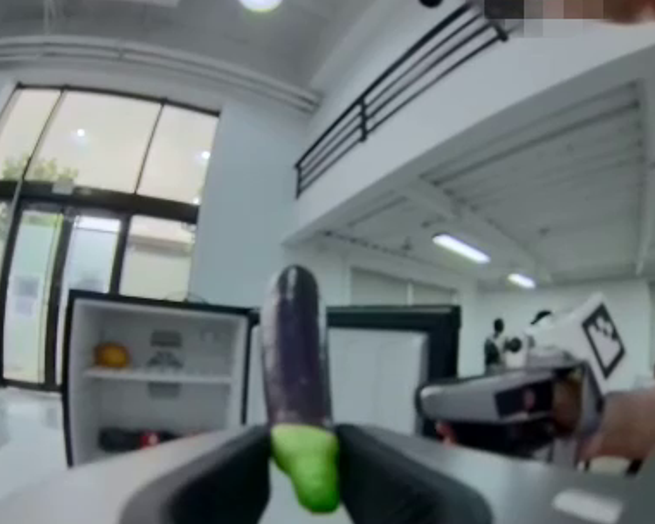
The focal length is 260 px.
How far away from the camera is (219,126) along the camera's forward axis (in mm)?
3514

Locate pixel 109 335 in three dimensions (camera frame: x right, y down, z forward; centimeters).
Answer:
(-59.3, 18.5, 54.8)

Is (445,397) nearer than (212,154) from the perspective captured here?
Yes

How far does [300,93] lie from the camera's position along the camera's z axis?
3.83 metres

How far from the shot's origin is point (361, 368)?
348 mm

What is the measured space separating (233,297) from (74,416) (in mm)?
2898

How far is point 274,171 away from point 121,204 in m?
2.19

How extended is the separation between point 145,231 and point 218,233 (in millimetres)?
1019

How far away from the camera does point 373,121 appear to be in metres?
2.53

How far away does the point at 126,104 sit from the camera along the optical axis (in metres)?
3.00

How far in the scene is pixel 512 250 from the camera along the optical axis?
3533 millimetres

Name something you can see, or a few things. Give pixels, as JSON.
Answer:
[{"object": "eggplant", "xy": [295, 349]}]

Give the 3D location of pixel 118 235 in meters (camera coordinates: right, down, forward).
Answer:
(-2.691, -0.428, 2.783)

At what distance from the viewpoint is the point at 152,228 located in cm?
307.6

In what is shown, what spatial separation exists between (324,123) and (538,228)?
3170 millimetres

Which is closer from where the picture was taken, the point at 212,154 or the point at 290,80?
the point at 212,154

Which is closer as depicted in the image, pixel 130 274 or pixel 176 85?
pixel 130 274

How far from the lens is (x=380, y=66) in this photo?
8.458 ft
